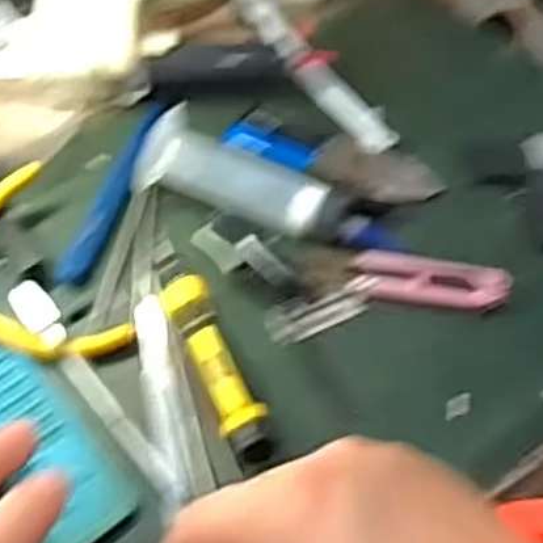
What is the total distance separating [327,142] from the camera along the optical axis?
49.8 centimetres

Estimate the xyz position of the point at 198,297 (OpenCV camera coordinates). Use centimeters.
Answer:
(-3.5, 1.2, 41.9)

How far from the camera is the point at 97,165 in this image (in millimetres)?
487

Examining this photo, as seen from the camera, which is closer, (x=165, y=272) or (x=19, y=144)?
(x=165, y=272)

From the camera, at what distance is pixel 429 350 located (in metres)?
0.42

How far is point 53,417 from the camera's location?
392 mm

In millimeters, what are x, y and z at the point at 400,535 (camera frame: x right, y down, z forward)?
(34, 70, 244)

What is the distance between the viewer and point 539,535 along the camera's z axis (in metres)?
0.31

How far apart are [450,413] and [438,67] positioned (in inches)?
8.88

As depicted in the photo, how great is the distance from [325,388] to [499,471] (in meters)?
0.08

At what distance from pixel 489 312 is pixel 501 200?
0.238 ft

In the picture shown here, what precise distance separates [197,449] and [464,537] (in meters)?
0.16

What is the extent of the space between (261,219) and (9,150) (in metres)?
0.15

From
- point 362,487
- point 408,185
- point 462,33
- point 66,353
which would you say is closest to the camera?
point 362,487

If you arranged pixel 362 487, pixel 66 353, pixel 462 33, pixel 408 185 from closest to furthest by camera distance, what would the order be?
pixel 362 487
pixel 66 353
pixel 408 185
pixel 462 33

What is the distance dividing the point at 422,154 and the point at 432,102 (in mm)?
39

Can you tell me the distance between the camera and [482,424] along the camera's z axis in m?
0.39

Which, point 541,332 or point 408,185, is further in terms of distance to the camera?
point 408,185

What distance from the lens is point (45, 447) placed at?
37.8cm

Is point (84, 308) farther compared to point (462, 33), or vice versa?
point (462, 33)

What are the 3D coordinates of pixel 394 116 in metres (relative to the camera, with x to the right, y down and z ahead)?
(0.070, -0.089, 0.506)

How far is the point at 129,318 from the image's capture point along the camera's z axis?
426 millimetres

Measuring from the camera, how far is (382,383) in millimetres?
408
